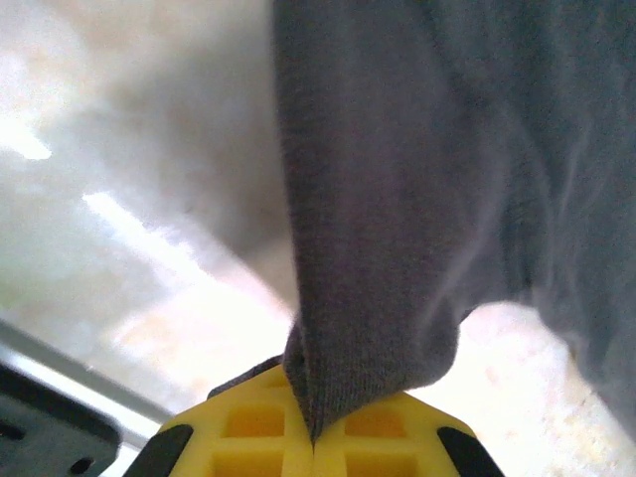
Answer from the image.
Prompt: Which one's further back, the spot at 512,174 or the spot at 44,116?
Response: spot at 512,174

Prompt: Is the spot at 44,24 less than 60 mm away from where the picture was taken? Answer yes or no.
Response: no

Prompt: How far is it from the spot at 122,57 over to the spot at 534,62, in millimeters? Just the number.
Response: 150

Prompt: What is the depth value of the spot at 122,57, in millimeters? Just the number.
Response: 118

Prompt: How far away does the spot at 99,428 sit from the point where this was shot, in millimeters? Just the number.
Response: 171

Prompt: the depth at the spot at 563,109, in millimeters? Just the number.
Response: 162

Prompt: Find the distance between the spot at 563,109 and the spot at 512,174. (Unit: millimeters) Just the number.
Response: 33

